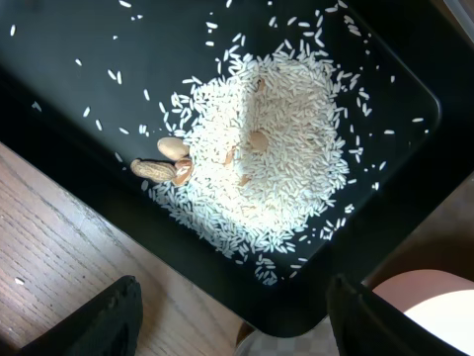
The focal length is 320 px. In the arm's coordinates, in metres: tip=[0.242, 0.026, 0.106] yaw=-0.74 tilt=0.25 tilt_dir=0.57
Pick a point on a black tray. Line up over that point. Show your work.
Black tray: at (448, 89)
Where the gripper would land: (219, 193)
Offset right in the image ≈ 0.135 m
Offset up in the image ≈ 0.066 m
Image right, in the arm's axes = (cos(yaw), sin(yaw)) = (cos(-0.74), sin(-0.74)) = (0.738, -0.674)
Image up, in the arm's axes = (-sin(yaw), cos(yaw)) = (0.674, 0.738)
Move = offset right · image right + offset up · image up = 0.135 · (0.738, -0.674) + 0.066 · (0.674, 0.738) = (0.144, -0.042) m
Target = tip + move = (0.242, 0.026) + (0.144, -0.042) = (0.386, -0.016) m
Distance to move = √(0.144² + (-0.042)²) = 0.150 m
Lined up to begin with (within 0.02 m)? 0.150 ≥ 0.02, so no
